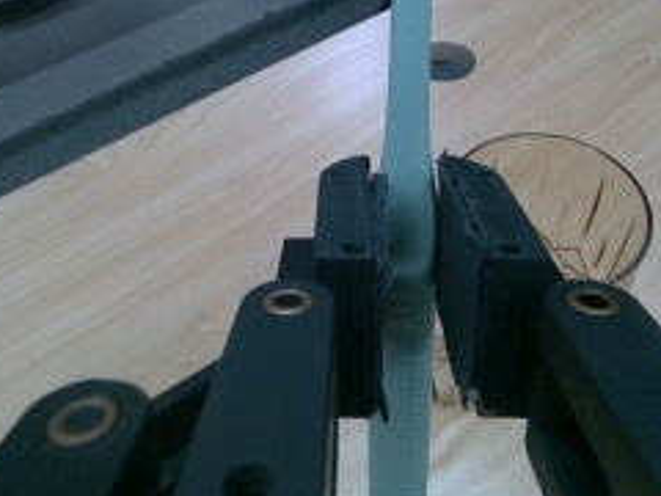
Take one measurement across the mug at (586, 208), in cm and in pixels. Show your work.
True size ≈ 6.8 cm
Edge pixels: (523, 132), (635, 268)
Size in the image = √((635 - 523)² + (268 - 132)²) = 176 px
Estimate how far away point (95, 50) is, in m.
1.501
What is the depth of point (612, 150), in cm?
37.4
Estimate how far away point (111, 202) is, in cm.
38.3
